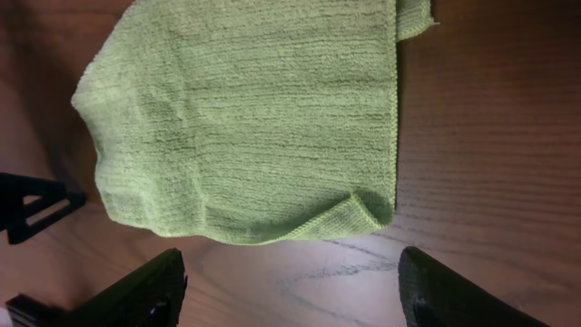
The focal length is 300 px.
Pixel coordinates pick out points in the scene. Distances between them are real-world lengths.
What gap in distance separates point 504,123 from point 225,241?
0.209m

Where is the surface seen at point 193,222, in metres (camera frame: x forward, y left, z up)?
(0.254, 0.081, -0.052)

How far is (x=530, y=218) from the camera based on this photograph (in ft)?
0.518

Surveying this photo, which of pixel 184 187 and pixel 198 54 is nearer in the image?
pixel 198 54

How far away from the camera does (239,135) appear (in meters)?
0.220

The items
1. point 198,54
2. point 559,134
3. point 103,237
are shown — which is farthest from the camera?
point 103,237

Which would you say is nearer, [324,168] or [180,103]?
[324,168]

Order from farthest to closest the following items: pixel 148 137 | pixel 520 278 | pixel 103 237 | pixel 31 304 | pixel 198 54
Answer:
pixel 31 304
pixel 103 237
pixel 148 137
pixel 198 54
pixel 520 278

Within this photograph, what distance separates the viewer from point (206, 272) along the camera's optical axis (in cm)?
28.3

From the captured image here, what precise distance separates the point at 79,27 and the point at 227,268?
0.260 meters

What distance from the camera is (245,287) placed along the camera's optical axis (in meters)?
0.266

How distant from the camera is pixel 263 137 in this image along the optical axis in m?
0.213

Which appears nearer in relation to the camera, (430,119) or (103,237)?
(430,119)

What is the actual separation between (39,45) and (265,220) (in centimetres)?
29.9

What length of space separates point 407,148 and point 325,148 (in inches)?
2.01

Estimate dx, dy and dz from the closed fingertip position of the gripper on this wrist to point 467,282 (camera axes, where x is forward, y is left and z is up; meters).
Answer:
(-0.025, -0.043, 0.006)

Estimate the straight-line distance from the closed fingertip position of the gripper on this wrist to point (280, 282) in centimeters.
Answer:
16.6

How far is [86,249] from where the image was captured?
37.1cm

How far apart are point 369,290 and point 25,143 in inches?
17.00

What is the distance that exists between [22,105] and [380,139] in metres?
0.410

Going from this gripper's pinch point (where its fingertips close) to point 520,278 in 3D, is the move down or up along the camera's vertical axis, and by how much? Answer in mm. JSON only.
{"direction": "down", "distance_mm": 32}

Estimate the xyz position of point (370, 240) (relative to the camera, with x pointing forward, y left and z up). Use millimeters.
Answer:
(201, -57, -53)

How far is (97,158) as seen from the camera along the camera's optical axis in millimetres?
285

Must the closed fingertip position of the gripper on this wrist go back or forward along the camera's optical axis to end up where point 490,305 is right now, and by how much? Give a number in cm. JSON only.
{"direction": "back", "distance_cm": 3.6}

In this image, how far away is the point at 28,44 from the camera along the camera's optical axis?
309mm

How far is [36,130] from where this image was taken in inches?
13.62

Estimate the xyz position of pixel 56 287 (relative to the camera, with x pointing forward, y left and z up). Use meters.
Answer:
(0.443, 0.351, -0.190)
